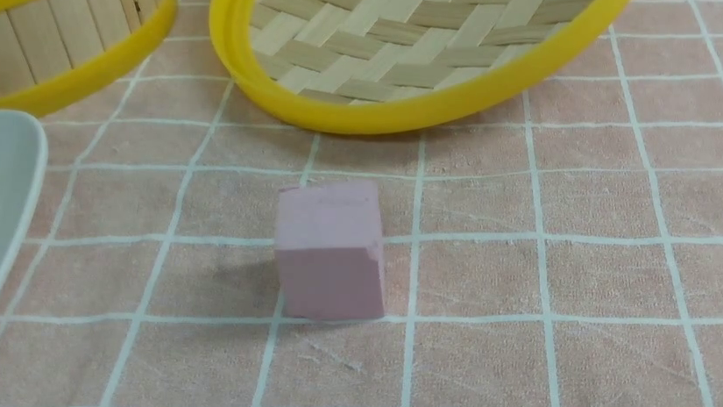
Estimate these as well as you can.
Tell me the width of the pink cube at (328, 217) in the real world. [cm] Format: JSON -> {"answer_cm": 3}
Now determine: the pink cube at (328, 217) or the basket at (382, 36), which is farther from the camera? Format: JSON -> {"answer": "basket"}
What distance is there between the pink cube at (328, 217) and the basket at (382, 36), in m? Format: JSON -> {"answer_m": 0.17}
